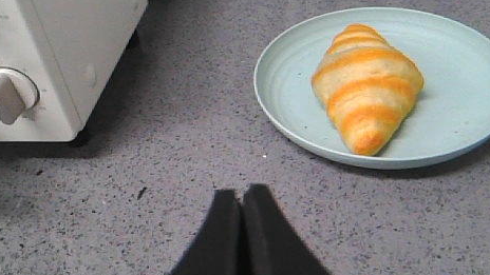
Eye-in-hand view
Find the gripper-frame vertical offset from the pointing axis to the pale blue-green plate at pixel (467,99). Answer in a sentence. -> It's 0.082 m down in the gripper's frame.
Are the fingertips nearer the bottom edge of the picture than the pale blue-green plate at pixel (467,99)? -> Yes.
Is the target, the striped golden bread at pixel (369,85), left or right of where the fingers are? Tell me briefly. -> Looks like right.
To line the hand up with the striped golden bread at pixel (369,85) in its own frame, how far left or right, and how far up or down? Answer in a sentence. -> It's 0.093 m right and 0.061 m down.
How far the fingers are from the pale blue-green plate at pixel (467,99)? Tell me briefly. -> approx 0.337 m
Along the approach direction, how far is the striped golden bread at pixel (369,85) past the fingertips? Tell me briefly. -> Something like 0.252 m.
